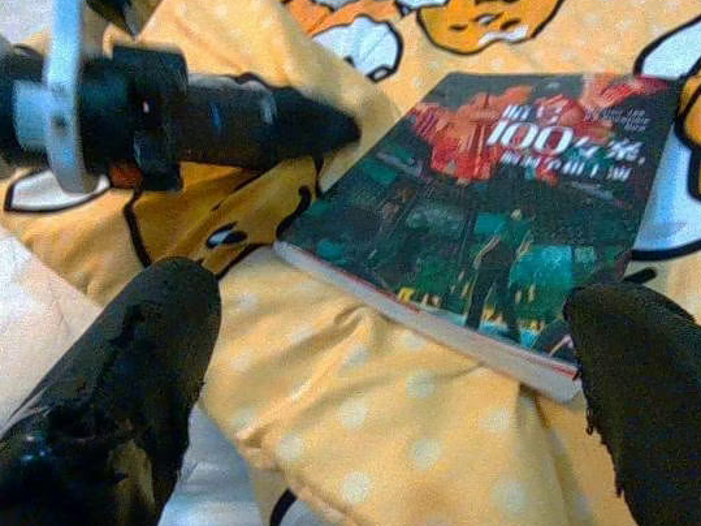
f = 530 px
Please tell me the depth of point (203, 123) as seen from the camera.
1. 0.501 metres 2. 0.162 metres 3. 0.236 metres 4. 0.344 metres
3
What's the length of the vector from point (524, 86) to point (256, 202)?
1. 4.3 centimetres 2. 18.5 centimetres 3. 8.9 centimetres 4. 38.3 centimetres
2
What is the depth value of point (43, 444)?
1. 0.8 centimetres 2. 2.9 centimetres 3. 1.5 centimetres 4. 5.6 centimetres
4
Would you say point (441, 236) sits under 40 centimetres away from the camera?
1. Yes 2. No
1
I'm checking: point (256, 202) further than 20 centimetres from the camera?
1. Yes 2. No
1
